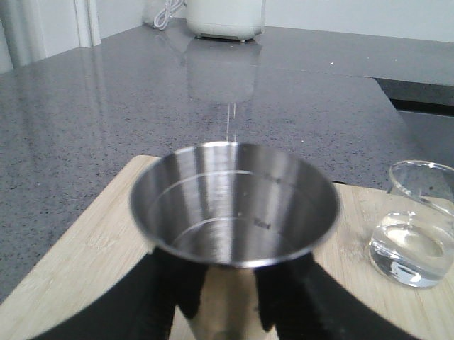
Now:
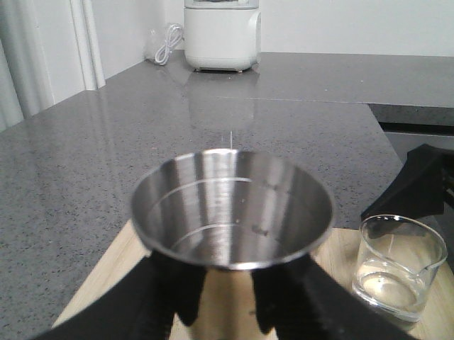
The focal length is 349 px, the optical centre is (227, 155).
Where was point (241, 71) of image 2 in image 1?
[244, 40]
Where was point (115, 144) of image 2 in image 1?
[110, 98]
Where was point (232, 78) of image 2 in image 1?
[234, 48]
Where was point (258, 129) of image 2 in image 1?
[262, 94]
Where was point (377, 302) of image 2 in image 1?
[398, 255]
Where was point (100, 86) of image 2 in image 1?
[95, 44]
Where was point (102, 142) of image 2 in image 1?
[97, 95]
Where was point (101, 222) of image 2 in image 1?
[95, 168]
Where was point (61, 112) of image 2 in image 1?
[53, 65]
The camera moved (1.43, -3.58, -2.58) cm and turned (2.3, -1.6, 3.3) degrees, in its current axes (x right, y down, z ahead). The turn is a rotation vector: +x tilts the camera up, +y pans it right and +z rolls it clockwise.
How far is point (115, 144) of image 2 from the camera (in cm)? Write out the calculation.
In image 1: (110, 98)
Lens distortion: small
Without the rotation = (110, 98) rotated by (-2.3, 1.6, -3.3) degrees = (119, 119)
Disparity in y = 119 − 144 = -25 px
Pixels from centre = 119 − 155 = -36 px
Depth = (focal length × move down − pixels from centre × move ahead) / disparity = (349 × (-3.58) − (-36) × (-2.58)) / (-25) = (-1249.42 − 92.88) / (-25) = -1342.3 / (-25) = 53.7 cm
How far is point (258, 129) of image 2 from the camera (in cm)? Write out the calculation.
In image 1: (262, 94)
Lens distortion: small
Without the rotation = (262, 94) rotated by (-2.3, 1.6, -3.3) degrees = (268, 106)
Disparity in y = 106 − 129 = -23 px
Pixels from centre = 106 − 155 = -49 px
Depth = (focal length × move down − pixels from centre × move ahead) / disparity = (349 × (-3.58) − (-49) × (-2.58)) / (-23) = (-1249.42 − 126.42) / (-23) = -1375.84 / (-23) = 59.8 cm
